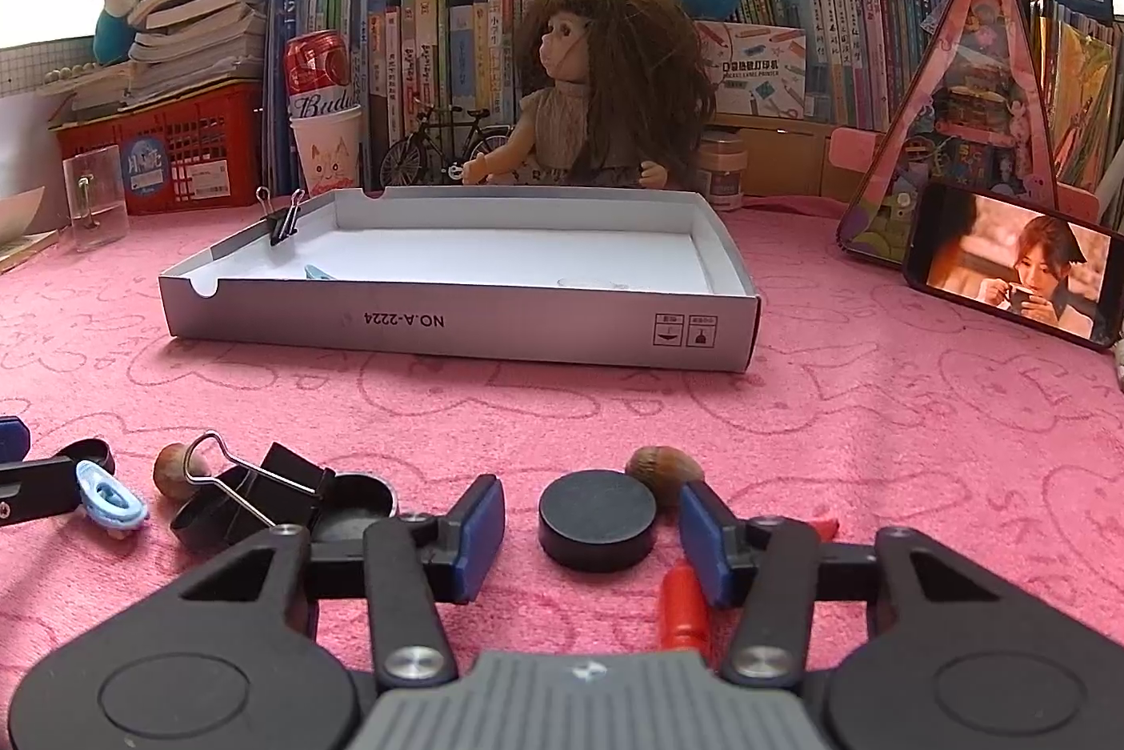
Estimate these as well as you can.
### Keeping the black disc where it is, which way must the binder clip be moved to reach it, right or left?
right

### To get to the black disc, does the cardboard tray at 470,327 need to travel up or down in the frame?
down

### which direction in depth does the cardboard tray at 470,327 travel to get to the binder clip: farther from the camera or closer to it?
closer

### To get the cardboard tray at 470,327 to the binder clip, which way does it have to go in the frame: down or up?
down

